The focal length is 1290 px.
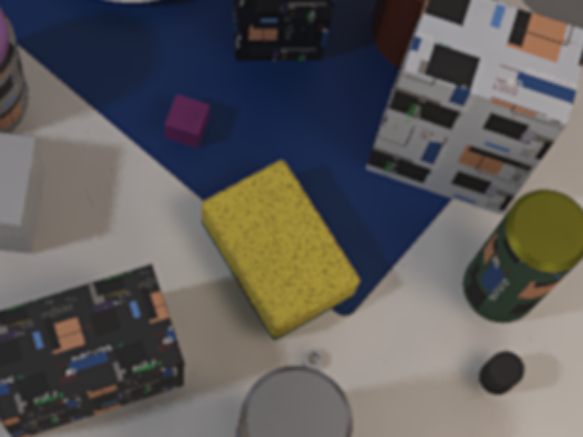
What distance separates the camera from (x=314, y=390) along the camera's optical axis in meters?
0.75

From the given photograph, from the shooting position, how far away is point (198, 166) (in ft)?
3.02

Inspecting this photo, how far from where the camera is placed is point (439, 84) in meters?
0.78

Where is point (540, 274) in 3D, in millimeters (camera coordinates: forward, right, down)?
(786, 151, 34)

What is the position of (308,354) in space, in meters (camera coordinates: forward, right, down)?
(0.876, 0.012, 0.092)

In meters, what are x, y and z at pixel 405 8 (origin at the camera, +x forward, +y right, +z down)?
(0.884, 0.078, -0.144)

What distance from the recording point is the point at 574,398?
889 mm

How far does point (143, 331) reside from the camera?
802mm

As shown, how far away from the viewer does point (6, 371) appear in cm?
78.6

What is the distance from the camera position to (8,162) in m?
0.84

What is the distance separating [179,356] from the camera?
2.620 ft

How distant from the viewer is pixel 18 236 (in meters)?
0.85
